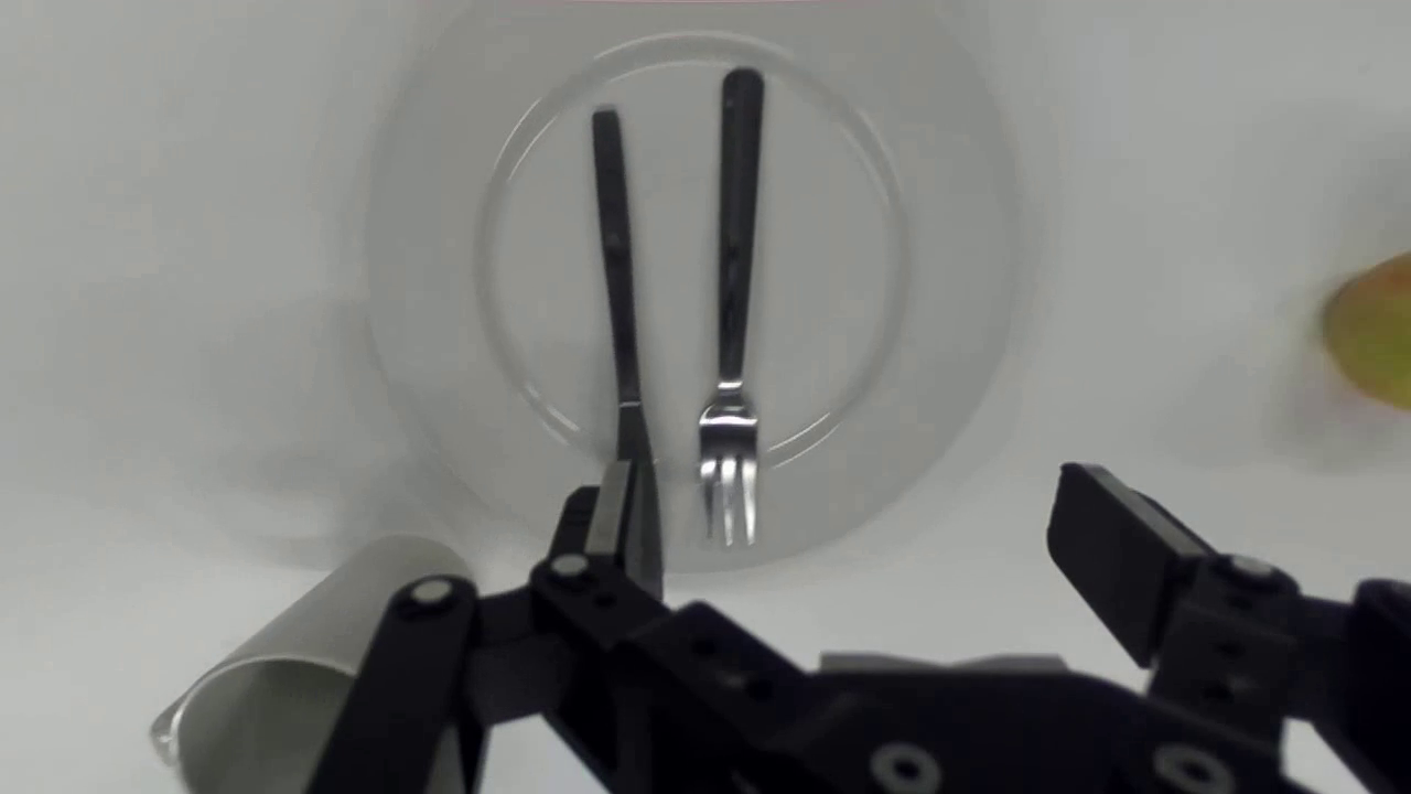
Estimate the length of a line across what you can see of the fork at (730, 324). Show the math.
Actual span ≈ 19.8 cm
Edges: (726, 546), (735, 70)
Span in pixels = √((735 - 726)² + (546 - 70)²) = 476 px
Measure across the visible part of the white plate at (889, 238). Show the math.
Actual span ≈ 26.0 cm
Edges: (370, 283), (1015, 289)
Span in pixels = √((1015 - 370)² + (289 - 283)²) = 645 px
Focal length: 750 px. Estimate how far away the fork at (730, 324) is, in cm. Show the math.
Distance = focal length · actual span / span in pixels = 750 · 19.8 / 476 = 31.2 cm
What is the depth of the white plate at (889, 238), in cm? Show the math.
Distance = focal length · actual span / span in pixels = 750 · 26.0 / 645 = 30.2 cm
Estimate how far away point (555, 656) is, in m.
0.11
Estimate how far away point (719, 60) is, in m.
0.29
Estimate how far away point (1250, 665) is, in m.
0.09
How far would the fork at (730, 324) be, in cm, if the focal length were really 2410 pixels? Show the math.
Distance = focal length · actual span / span in pixels = 2410 · 19.8 / 476 = 100.2 cm
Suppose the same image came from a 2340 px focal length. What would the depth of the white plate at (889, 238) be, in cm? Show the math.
Distance = focal length · actual span / span in pixels = 2340 · 26.0 / 645 = 94.3 cm
